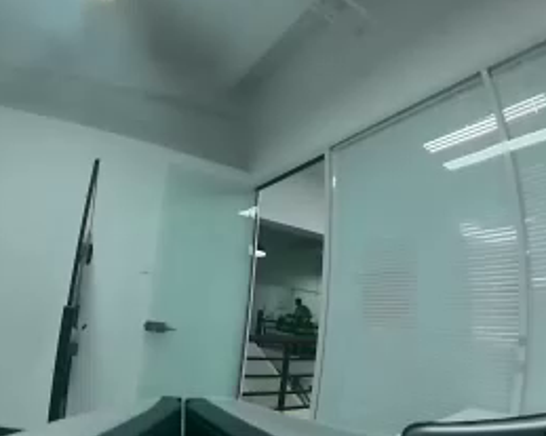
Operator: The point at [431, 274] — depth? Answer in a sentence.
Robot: Measured from the camera, the point at [431, 274] is 161 centimetres away.
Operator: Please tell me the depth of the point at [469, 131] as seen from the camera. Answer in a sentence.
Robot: The distance from the camera to the point at [469, 131] is 162 centimetres.
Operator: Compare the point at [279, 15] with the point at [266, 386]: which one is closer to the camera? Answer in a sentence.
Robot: In the comparison between the point at [279, 15] and the point at [266, 386], the closer to the camera is the point at [279, 15].
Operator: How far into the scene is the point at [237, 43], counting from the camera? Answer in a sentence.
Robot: Relative to the camera, the point at [237, 43] sits at a depth of 284 centimetres.
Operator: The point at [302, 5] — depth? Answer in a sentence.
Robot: The image puts the point at [302, 5] at a depth of 249 centimetres.
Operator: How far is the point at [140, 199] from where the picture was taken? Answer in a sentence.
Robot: The distance between the lens and the point at [140, 199] is 242 centimetres.
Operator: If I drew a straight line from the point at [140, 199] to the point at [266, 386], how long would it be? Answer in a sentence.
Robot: A straight line from the point at [140, 199] to the point at [266, 386] would be 237 centimetres long.
